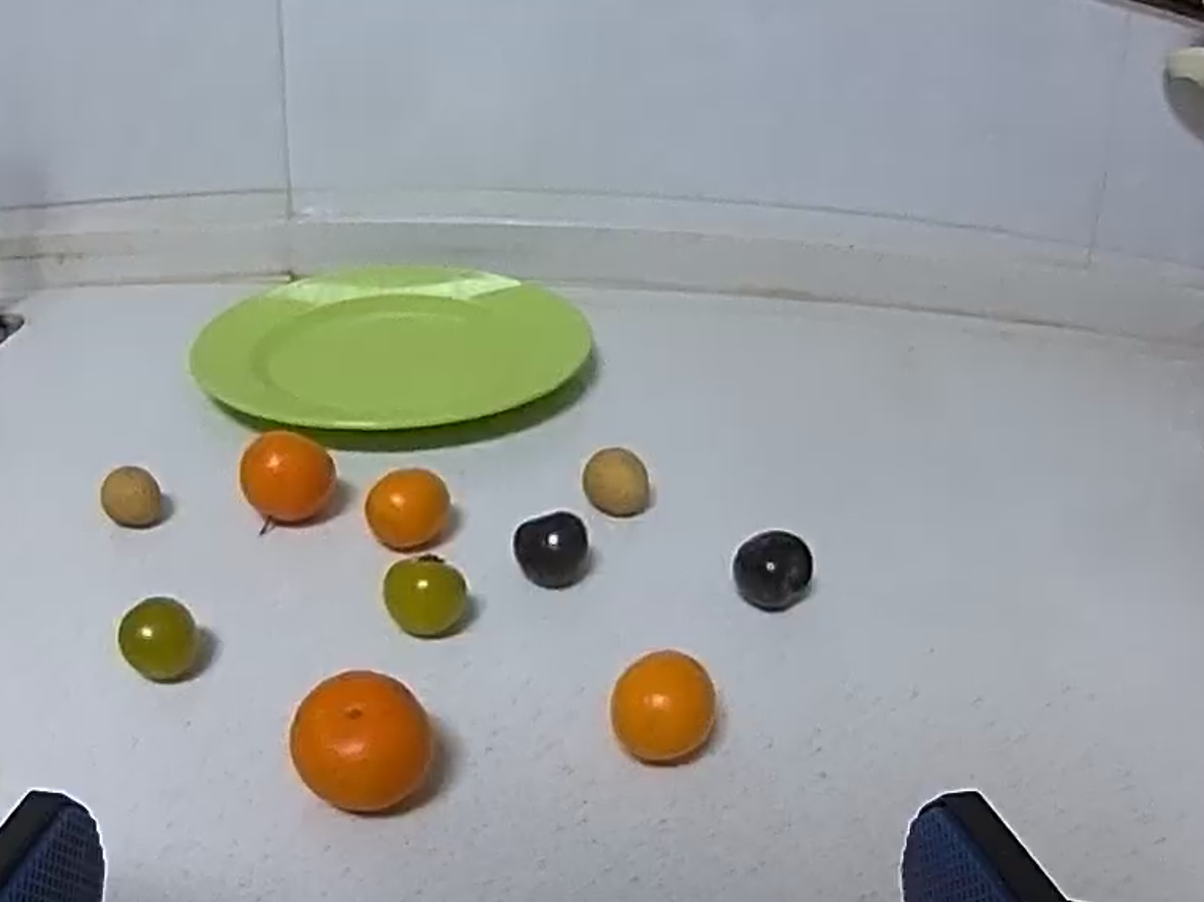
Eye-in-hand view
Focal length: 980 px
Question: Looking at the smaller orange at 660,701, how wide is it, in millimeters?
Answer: Maybe 31 mm.

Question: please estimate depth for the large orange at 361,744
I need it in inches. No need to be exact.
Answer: About 10 in.

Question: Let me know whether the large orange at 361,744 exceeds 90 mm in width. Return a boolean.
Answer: false

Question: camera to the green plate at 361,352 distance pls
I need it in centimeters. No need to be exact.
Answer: About 54 cm.

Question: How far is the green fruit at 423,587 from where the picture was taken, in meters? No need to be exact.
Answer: The green fruit at 423,587 sits about 0.33 m away.

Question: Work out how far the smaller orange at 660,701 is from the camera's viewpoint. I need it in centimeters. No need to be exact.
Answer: Around 28 cm.

